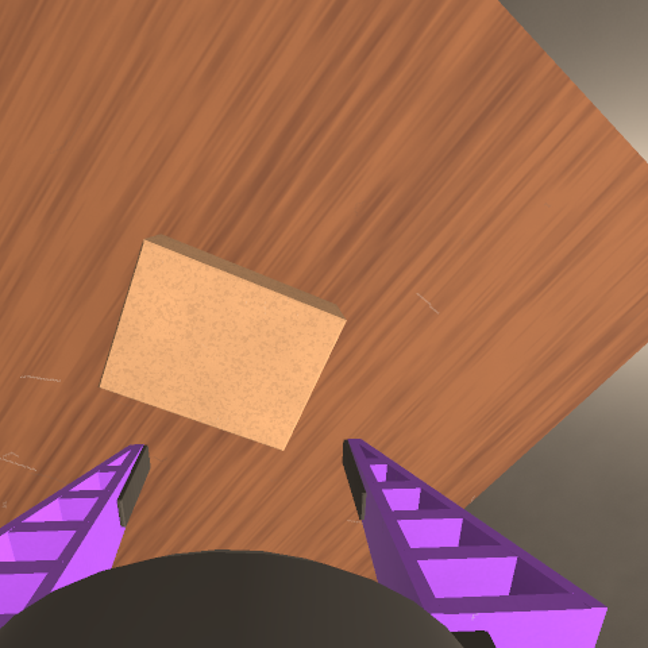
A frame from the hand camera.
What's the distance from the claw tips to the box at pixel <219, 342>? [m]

0.04m

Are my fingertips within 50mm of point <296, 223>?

no

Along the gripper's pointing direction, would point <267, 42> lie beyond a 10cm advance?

no

